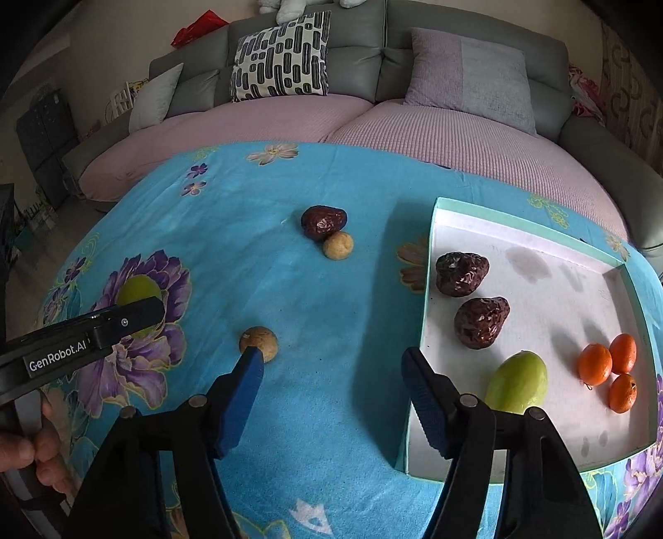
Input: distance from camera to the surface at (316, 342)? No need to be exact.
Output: Approx. 17 centimetres.
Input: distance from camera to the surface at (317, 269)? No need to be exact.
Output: Approx. 21 centimetres.
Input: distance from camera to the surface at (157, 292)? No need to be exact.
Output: Approx. 16 centimetres.
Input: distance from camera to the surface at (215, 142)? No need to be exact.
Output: Approx. 48 centimetres.
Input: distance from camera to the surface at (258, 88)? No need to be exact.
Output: Approx. 65 centimetres.
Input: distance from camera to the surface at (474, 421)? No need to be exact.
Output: Approx. 6 centimetres.
